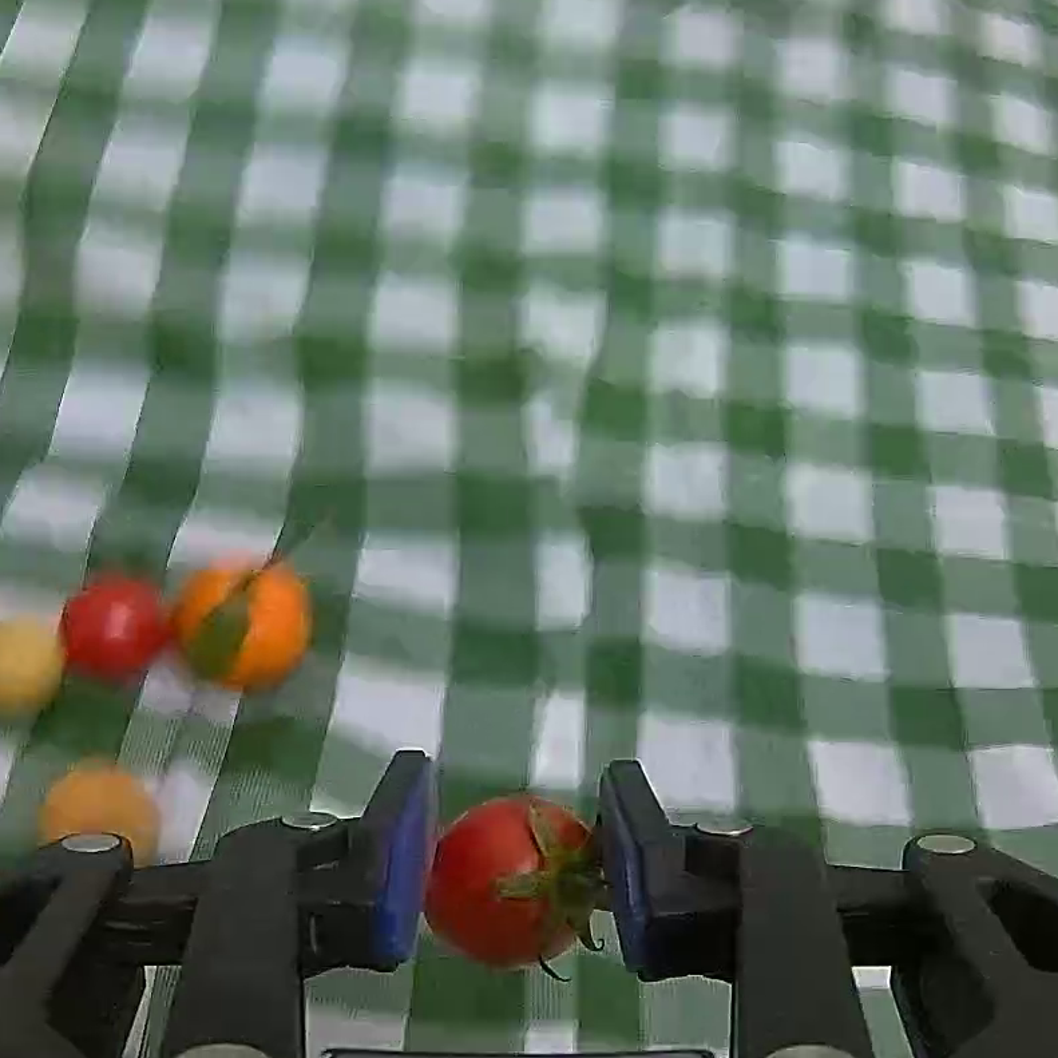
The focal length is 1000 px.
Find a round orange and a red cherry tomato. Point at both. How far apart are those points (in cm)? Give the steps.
Round orange: pixel (280, 618), depth ~ 27.7 cm
Red cherry tomato: pixel (117, 618), depth ~ 26.6 cm
Gap in the image plane ~ 4.6 cm
Depth gap = 27.7 - 26.6 = 1.1 cm
Distance = sqrt(gap in the image plane**2 + depth gap**2) = sqrt(4.6**2 + 1.1**2) = 4.7 cm
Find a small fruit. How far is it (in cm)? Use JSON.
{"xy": [95, 799], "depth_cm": 21.4}
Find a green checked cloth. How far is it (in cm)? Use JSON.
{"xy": [860, 316], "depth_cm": 40.9}
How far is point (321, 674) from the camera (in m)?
0.292
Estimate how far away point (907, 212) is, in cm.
42.9
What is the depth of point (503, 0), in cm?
42.1
